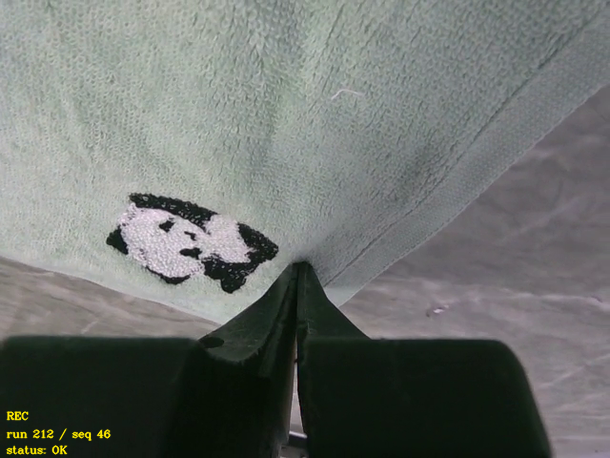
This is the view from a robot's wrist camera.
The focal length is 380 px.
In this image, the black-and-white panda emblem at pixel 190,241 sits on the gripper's left.
